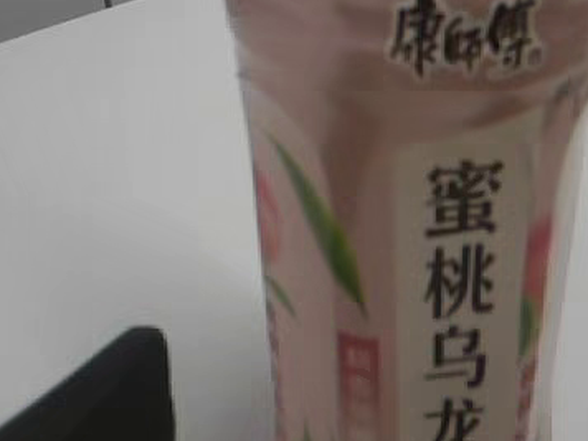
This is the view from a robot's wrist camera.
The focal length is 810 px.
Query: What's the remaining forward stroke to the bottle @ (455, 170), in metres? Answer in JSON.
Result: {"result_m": 0.009}
